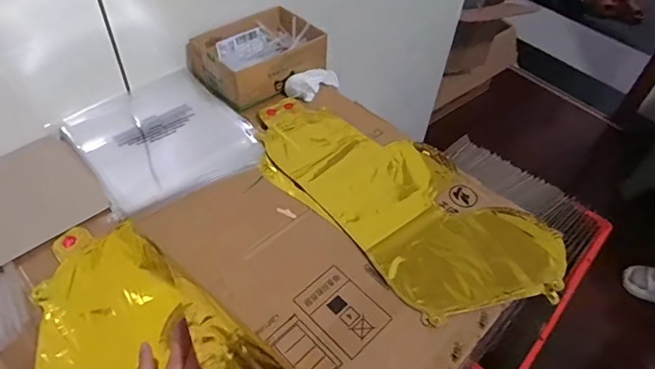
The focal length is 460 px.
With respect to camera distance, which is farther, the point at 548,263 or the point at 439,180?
the point at 439,180

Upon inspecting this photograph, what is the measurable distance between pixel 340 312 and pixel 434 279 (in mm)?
118

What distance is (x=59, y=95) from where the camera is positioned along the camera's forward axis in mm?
642

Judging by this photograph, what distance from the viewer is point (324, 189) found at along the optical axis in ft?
2.013

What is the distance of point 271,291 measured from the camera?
50.9 centimetres

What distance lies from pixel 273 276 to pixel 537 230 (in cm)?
33.9

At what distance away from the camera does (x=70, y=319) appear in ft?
1.557

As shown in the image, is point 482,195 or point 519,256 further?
point 482,195

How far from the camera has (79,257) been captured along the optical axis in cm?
51.9

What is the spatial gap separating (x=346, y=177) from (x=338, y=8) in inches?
40.85

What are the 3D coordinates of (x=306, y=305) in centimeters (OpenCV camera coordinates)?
(-2.2, 13.2, 50.5)

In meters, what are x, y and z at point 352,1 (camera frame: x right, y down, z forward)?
(0.081, -0.578, 1.463)

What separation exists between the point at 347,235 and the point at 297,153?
0.159 m

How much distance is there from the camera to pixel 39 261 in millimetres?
516

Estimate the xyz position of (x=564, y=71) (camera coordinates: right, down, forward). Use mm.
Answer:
(1168, -556, 2279)

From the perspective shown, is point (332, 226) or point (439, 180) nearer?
point (332, 226)

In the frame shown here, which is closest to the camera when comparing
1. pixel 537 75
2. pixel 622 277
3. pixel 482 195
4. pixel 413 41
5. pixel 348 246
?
pixel 348 246

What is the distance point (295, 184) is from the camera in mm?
618

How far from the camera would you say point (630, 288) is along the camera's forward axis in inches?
62.64

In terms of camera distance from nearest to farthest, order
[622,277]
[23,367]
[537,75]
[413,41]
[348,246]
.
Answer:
[23,367]
[348,246]
[413,41]
[622,277]
[537,75]

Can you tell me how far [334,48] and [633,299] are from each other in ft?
4.405

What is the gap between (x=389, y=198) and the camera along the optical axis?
61.1 cm

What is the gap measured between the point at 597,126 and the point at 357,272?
6.203 ft
